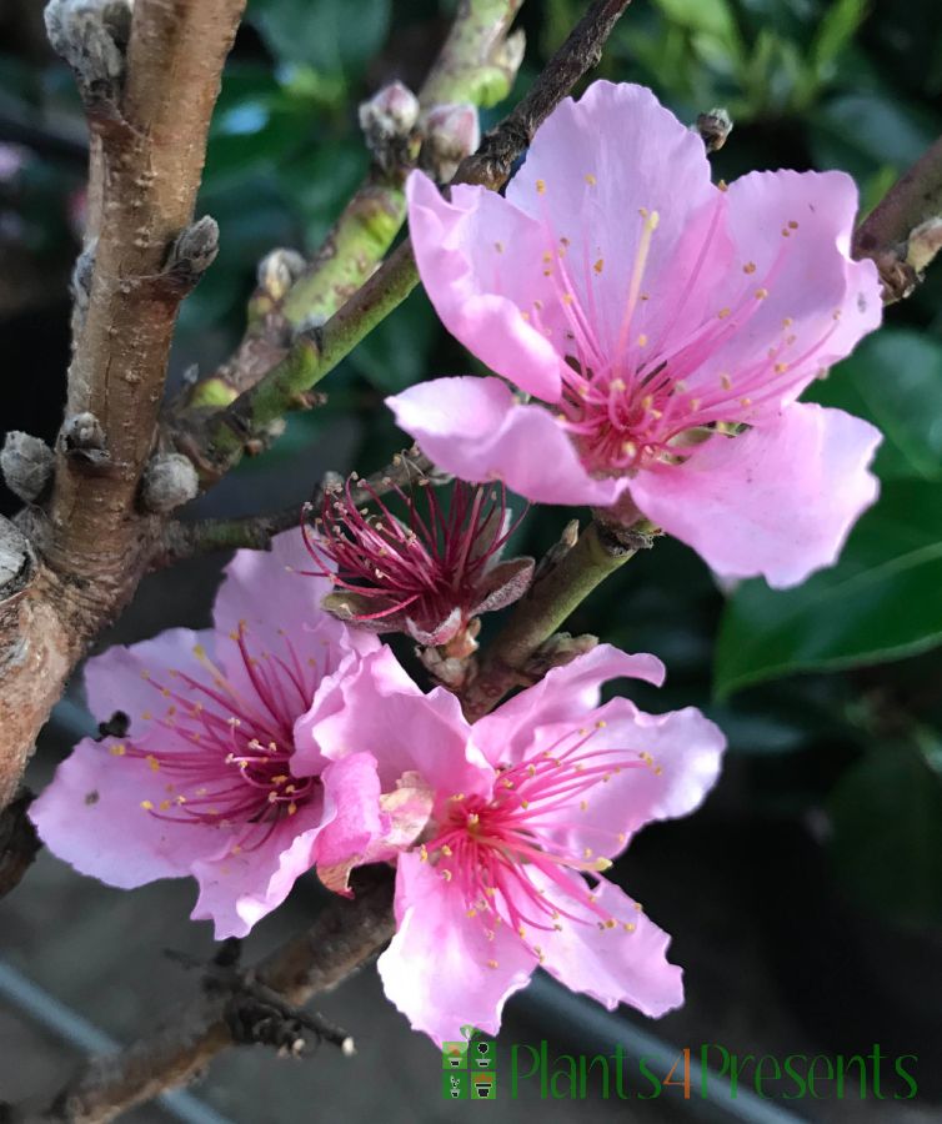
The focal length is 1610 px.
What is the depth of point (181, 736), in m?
0.135
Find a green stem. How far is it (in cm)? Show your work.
Location: (542, 616)
Endpoints: (465, 713), (612, 533)
Span in the image = sqrt((612 - 465)**2 + (713 - 533)**2) = 232 px
Physical span ~ 1.7 cm
Depth = focal length * physical span / span in the image = 1610 * 1.7 / 232 = 11.8 cm
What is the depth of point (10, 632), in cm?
11.6
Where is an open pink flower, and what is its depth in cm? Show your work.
Location: (651, 337)
Endpoints: (411, 176), (861, 510)
Span in the image = sqrt((861 - 411)**2 + (510 - 176)**2) = 560 px
Physical span ~ 3.9 cm
Depth = focal length * physical span / span in the image = 1610 * 3.9 / 560 = 11.2 cm
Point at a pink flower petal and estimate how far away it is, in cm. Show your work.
Location: (611, 194)
Endpoints: (606, 349), (619, 84)
Span in the image = sqrt((619 - 606)**2 + (349 - 84)**2) = 265 px
Physical span ~ 1.9 cm
Depth = focal length * physical span / span in the image = 1610 * 1.9 / 265 = 11.5 cm
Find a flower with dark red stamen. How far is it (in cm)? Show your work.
Location: (524, 832)
Endpoints: (497, 1027), (520, 693)
Span in the image = sqrt((520 - 497)**2 + (1027 - 693)**2) = 335 px
Physical span ~ 2.6 cm
Depth = focal length * physical span / span in the image = 1610 * 2.6 / 335 = 12.5 cm
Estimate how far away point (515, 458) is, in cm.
9.6
